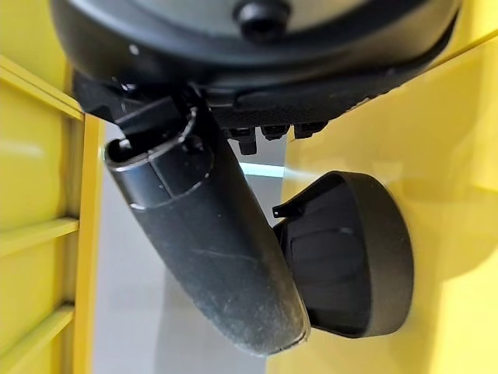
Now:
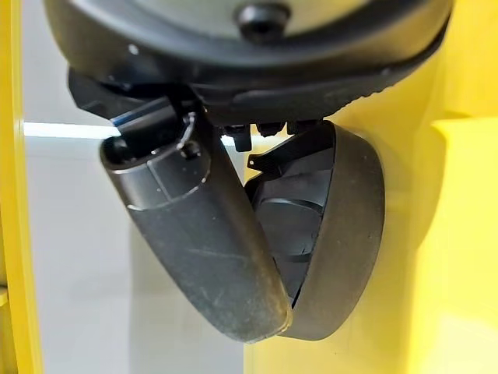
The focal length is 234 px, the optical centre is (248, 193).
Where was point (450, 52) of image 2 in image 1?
[472, 226]
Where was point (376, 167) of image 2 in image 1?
[405, 290]
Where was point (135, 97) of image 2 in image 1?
on the gripper
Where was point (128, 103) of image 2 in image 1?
on the gripper
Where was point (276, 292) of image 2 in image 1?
on the gripper
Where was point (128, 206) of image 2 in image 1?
on the gripper
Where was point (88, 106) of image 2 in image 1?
on the gripper
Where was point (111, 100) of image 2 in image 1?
on the gripper
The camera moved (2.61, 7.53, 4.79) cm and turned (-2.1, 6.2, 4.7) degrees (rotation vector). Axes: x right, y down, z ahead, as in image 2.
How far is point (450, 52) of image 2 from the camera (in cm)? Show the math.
Same point in image 1: (472, 226)
Lens distortion: small
With the camera's turn undone = (472, 226) rotated by (2.1, -6.2, -4.7) degrees = (429, 199)
Shift in y = 199 − 52 = 147 px
Pixels from centre = 199 − 193 = 6 px
Depth = (focal length × move down − pixels from centre × move ahead) ÷ shift = (234 × 7.53 − 6 × 4.79) ÷ 147 = (1762.02 − 28.74) ÷ 147 = 1733.28 ÷ 147 = 11.8 cm
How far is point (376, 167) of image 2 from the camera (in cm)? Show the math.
Same point in image 1: (405, 290)
Lens distortion: small
With the camera's turn undone = (405, 290) rotated by (2.1, -6.2, -4.7) degrees = (375, 263)
Shift in y = 263 − 167 = 96 px
Pixels from centre = 263 − 193 = 70 px
Depth = (focal length × move down − pixels from centre × move ahead) ÷ shift = (234 × 7.53 − 70 × 4.79) ÷ 96 = (1762.02 − 335.3) ÷ 96 = 1426.72 ÷ 96 = 14.9 cm
